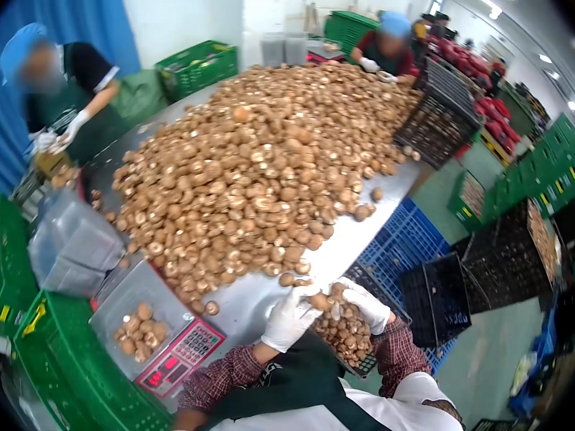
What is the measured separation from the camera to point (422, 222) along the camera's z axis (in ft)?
5.033

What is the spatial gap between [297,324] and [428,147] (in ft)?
3.150

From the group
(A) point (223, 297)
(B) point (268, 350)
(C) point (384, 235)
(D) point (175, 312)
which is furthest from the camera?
(C) point (384, 235)

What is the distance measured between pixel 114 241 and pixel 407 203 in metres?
1.800

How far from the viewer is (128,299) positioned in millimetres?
423

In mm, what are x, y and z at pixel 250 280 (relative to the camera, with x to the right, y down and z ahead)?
(-103, 186, 606)

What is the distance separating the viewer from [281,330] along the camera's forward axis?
1.144 feet

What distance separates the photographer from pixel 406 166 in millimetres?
901

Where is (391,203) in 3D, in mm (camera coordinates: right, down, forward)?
(394, -44, 774)

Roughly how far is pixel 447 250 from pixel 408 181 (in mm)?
1117

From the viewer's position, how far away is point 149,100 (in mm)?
1177

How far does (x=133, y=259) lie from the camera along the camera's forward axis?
0.575 meters

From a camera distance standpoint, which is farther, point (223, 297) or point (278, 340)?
point (223, 297)

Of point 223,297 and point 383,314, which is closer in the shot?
point 383,314

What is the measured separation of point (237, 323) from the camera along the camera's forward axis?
0.551 m

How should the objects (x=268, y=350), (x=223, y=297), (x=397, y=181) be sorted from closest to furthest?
(x=268, y=350) → (x=223, y=297) → (x=397, y=181)

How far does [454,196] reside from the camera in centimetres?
188.5

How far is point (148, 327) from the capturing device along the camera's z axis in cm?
37.9

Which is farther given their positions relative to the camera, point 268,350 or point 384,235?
point 384,235

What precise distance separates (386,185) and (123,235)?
975mm

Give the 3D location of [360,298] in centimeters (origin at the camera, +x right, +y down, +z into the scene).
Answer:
(13.1, 14.9, 36.4)

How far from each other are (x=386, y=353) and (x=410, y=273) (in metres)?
1.091

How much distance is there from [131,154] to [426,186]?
2.393 metres
